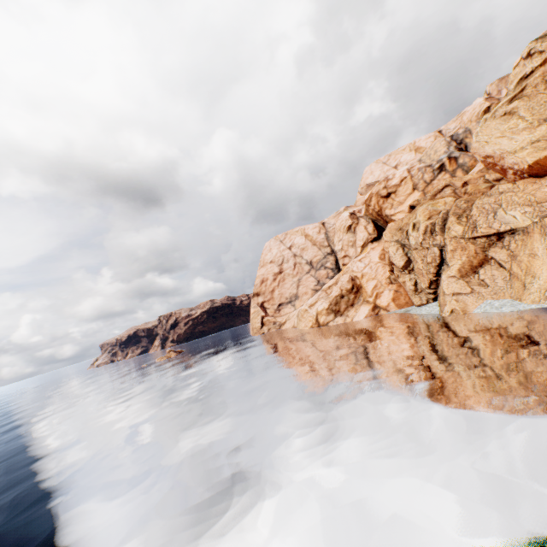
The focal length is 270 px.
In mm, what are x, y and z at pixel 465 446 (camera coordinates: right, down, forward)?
(7706, 6951, 10984)

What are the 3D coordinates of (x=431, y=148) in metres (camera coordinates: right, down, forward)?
(32.83, -26.07, 56.94)

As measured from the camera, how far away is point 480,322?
85.9 ft

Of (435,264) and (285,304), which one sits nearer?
(435,264)

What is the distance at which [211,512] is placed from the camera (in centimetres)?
1159

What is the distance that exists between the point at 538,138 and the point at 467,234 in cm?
1395

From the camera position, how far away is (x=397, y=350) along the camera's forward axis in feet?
82.7

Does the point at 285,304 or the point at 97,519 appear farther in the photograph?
the point at 285,304

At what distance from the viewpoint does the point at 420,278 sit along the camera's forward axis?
39.2 meters

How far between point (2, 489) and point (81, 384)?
70830mm

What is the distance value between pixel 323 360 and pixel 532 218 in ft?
92.9

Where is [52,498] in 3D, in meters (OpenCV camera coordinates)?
(-13.68, 13.95, 16.94)

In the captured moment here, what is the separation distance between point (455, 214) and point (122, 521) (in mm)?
44458

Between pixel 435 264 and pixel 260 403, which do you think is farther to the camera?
pixel 435 264

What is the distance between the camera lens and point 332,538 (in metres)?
8.82

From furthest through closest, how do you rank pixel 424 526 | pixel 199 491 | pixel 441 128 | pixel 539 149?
pixel 441 128 > pixel 539 149 > pixel 199 491 > pixel 424 526

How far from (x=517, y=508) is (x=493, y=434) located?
371cm

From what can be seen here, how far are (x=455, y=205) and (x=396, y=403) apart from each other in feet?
111

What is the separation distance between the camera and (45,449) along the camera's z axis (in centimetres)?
2714

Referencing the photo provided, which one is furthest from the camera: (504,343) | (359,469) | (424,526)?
(504,343)

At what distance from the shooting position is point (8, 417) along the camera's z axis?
57.2m

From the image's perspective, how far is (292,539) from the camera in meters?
9.18

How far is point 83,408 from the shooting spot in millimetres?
42281
